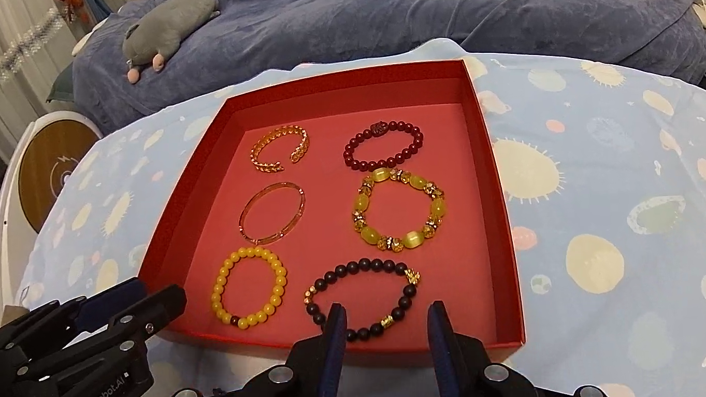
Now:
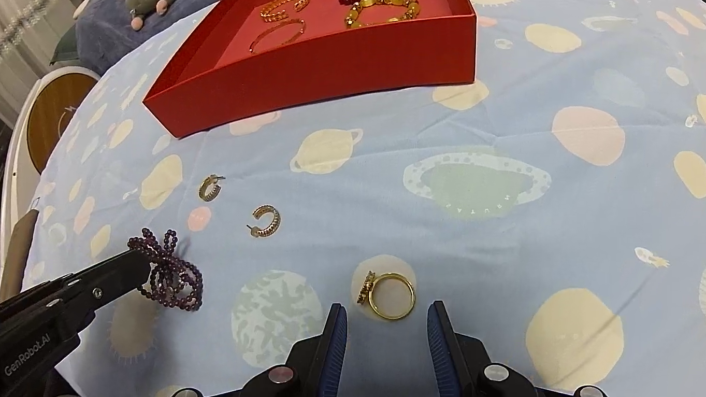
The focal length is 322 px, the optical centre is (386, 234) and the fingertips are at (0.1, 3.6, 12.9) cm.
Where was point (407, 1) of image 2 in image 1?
[430, 190]
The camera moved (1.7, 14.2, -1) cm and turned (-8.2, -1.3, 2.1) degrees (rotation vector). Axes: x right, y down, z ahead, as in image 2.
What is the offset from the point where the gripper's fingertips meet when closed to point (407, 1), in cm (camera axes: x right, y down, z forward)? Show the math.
Match in image 1: (430, 190)
Lens distortion: too large to triangulate
Depth ~ 23.0 cm
Right of the camera ~ 1.9 cm
Down from the camera ~ -20.6 cm
From the fingertips = (right, down, depth) - fingertips = (1.9, -20.6, 23.0) - (0.1, 3.6, 12.9) = (1.8, -24.2, 10.1) cm
Would the fingertips close on that exact spot? no
